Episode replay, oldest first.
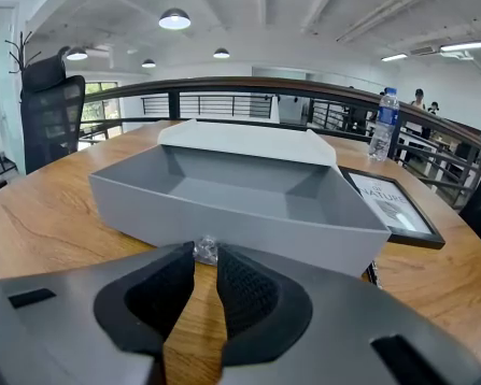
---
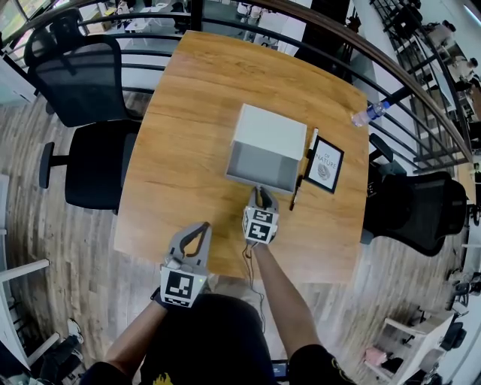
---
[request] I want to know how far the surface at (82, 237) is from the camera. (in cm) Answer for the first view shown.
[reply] roughly 13.3 centimetres
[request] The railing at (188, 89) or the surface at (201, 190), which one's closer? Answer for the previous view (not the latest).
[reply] the surface at (201, 190)
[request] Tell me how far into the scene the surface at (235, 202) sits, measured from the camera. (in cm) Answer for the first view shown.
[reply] roughly 21.0 centimetres
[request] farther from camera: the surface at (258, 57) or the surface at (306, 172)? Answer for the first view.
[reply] the surface at (258, 57)
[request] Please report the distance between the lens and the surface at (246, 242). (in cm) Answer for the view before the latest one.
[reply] roughly 12.5 centimetres
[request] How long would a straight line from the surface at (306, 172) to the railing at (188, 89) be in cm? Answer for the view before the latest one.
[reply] roughly 82.9 centimetres
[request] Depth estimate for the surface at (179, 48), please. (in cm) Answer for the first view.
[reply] roughly 424.7 centimetres
